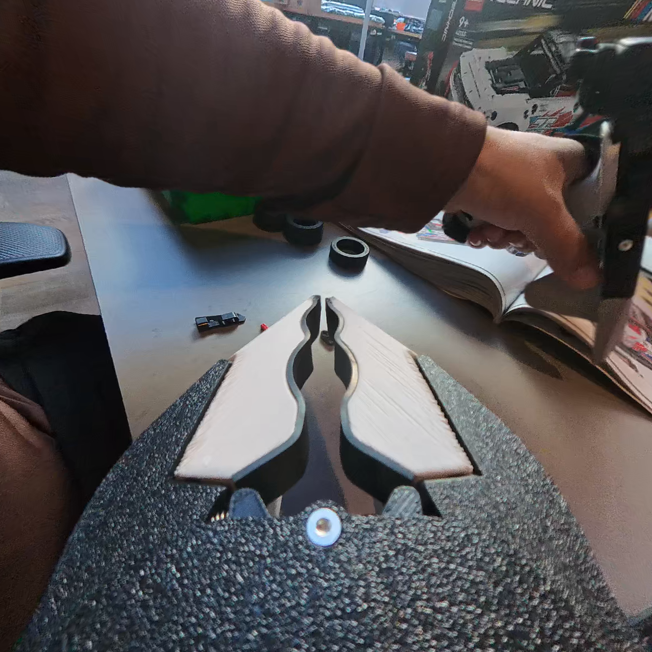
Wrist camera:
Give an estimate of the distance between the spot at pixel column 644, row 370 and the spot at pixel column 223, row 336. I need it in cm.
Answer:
about 36.2 cm
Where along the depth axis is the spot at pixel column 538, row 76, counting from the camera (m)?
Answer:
about 0.481 m
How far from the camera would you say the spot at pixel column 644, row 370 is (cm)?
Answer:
about 26.7 cm
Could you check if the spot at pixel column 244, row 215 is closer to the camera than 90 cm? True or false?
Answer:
true
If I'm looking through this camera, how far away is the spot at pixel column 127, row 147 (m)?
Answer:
about 0.176 m
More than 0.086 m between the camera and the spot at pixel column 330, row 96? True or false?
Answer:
true
